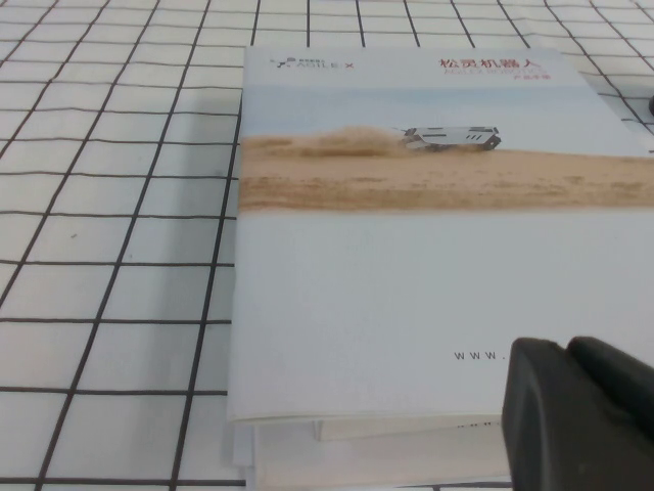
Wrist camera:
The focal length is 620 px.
The direct distance between the booklet seen at x=409, y=306 and the spot at x=354, y=426 works out to 5 centimeters.
The booklet seen at x=409, y=306 has a depth from the camera of 23 centimeters.
The direct distance between the spot at x=324, y=394 and the spot at x=517, y=310 works out to 8 centimeters.
The spot at x=324, y=394 has a depth from the camera of 20 centimeters.
By my estimate, the spot at x=354, y=426 is 23 centimeters from the camera.
Of the spot at x=234, y=39 and the spot at x=591, y=295, the camera is farther from the spot at x=234, y=39.
The distance from the camera to the spot at x=412, y=303 comes out to 24 centimeters.
